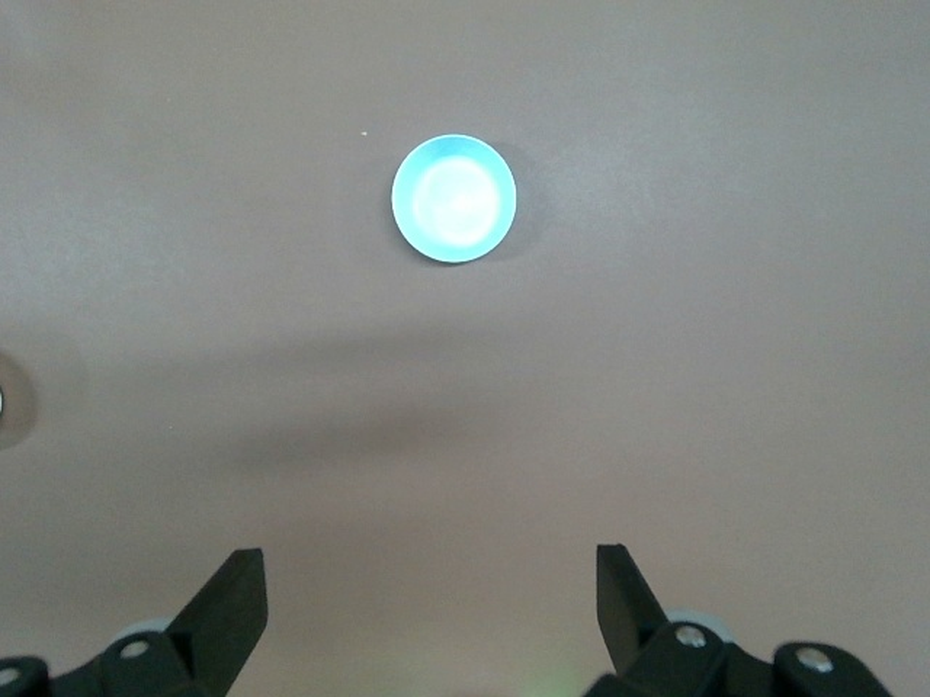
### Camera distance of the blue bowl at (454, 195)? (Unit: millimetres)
About 580 mm

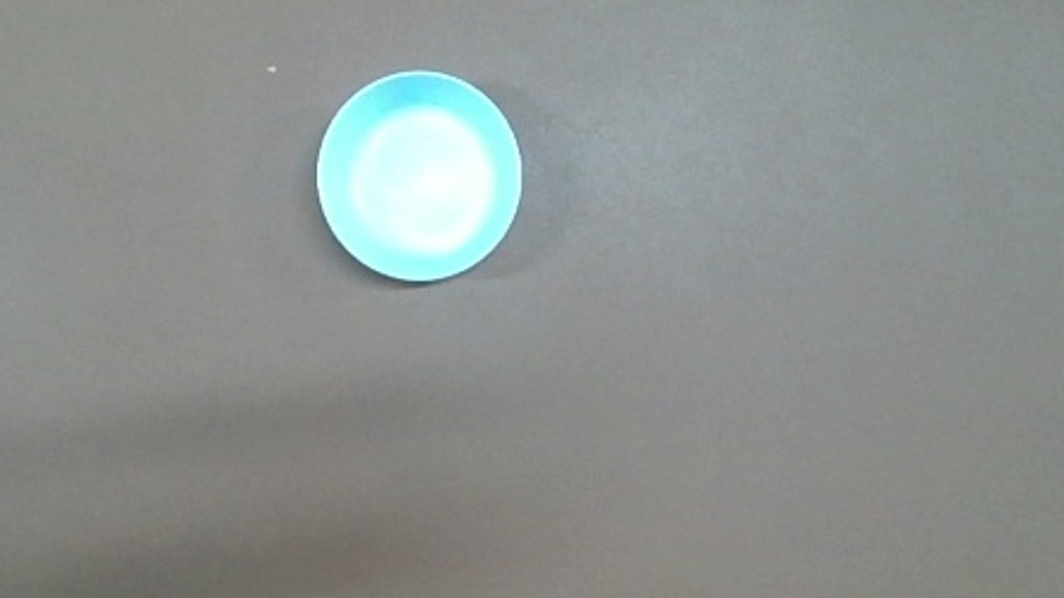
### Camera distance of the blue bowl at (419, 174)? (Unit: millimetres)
About 584 mm

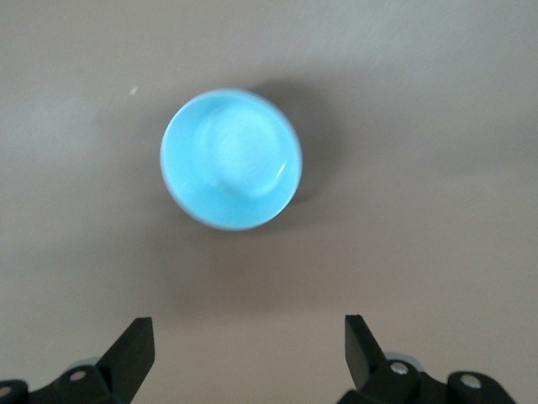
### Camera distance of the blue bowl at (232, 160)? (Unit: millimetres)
About 320 mm

